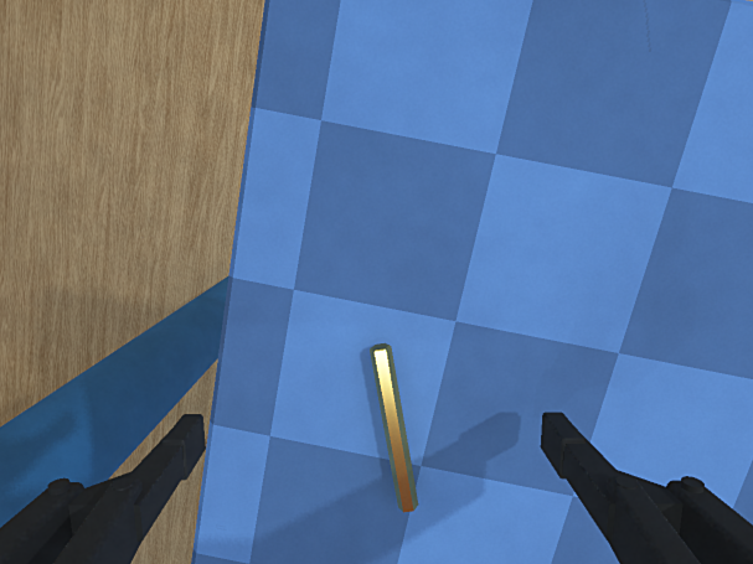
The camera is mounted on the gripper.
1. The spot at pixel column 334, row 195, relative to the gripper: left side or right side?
left
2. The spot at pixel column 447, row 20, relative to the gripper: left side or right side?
right
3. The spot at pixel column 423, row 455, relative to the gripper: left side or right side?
right
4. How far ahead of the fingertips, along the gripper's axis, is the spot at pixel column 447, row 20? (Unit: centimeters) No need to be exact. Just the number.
1
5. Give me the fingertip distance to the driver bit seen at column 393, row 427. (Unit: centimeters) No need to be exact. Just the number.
1
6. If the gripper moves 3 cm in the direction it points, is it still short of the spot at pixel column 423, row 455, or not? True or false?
false
